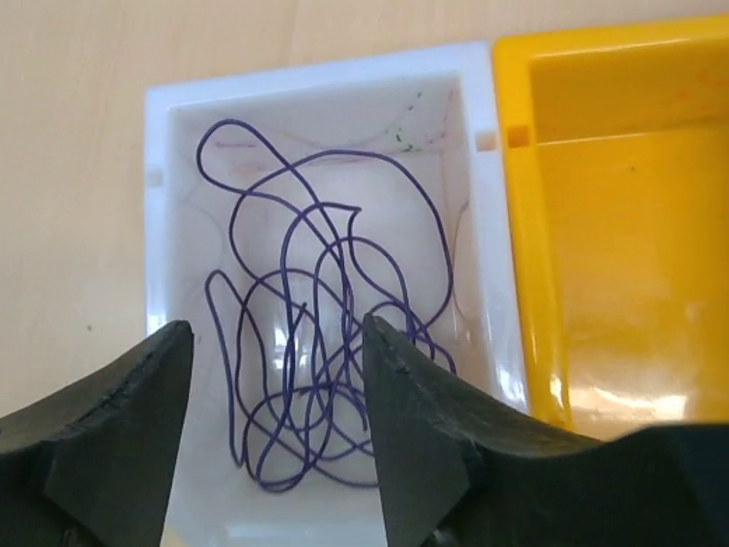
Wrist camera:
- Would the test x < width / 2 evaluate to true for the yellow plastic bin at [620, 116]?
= no
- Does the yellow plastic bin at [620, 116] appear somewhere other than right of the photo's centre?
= no
